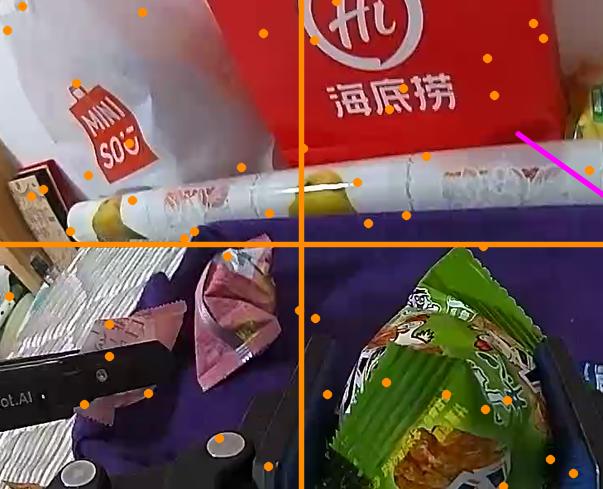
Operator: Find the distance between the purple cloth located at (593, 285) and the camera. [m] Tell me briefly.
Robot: Maybe 0.251 meters.
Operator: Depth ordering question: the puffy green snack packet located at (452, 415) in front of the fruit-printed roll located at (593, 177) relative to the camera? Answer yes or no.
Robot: Yes
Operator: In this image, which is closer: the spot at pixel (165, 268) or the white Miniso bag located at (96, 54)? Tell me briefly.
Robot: The white Miniso bag located at (96, 54) is the nearer one.
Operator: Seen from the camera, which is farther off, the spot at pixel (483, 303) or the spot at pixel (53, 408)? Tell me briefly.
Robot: The spot at pixel (53, 408), I'd say.
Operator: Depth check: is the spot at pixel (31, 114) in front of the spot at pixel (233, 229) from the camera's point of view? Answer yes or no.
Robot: No
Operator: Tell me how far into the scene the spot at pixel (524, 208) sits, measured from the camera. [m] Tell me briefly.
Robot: Close to 0.282 meters.
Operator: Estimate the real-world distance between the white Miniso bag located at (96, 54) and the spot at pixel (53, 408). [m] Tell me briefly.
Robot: approx 0.314 meters
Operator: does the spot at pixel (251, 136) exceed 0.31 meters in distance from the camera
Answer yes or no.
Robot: Yes
